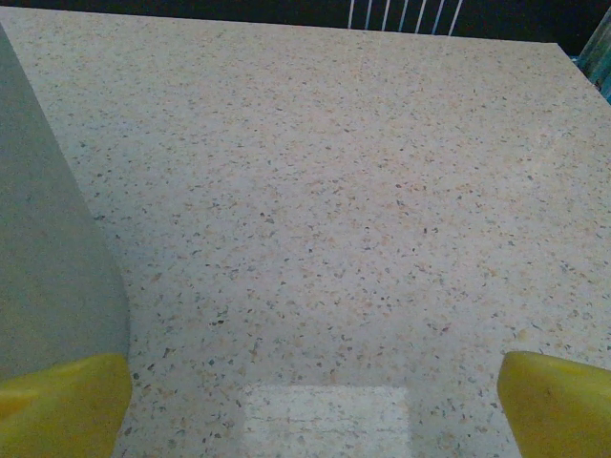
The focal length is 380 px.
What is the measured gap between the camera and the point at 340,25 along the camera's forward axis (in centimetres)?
39.9

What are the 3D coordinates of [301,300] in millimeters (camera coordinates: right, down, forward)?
(-3, 34, 192)

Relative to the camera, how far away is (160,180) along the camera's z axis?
241 millimetres

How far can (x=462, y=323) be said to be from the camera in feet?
0.617

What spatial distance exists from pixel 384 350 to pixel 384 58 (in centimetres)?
29.5

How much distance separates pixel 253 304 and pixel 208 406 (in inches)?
2.01

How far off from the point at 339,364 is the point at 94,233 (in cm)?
12.2

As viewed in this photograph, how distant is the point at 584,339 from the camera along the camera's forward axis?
186 millimetres

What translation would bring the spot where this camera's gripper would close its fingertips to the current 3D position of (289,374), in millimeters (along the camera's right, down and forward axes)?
(-9, 29, 75)

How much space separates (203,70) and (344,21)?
0.552ft

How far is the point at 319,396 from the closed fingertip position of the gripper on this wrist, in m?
0.079

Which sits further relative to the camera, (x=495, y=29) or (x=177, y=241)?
(x=495, y=29)

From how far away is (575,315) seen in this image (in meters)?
0.195

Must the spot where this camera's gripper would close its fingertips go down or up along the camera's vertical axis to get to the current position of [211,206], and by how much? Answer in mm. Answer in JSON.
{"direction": "up", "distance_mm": 51}

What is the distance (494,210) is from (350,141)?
0.359ft

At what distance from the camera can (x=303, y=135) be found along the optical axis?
0.279m

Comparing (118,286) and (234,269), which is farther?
(234,269)

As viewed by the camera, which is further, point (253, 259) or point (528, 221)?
point (528, 221)

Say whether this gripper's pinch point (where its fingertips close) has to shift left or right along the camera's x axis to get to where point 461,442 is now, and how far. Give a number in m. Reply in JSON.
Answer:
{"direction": "right", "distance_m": 0.063}

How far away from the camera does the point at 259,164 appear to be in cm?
25.5

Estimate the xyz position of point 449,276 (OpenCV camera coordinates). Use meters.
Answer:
(0.079, 0.024, 0.206)

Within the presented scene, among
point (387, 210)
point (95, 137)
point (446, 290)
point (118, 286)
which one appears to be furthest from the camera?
point (95, 137)

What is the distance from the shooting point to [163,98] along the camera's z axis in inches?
11.79

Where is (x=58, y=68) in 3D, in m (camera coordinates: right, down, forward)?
(-0.215, -0.143, 0.321)

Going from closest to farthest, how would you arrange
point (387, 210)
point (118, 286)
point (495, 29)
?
1. point (118, 286)
2. point (387, 210)
3. point (495, 29)

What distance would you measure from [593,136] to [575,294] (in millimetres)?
169

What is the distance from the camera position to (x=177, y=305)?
18.6 centimetres
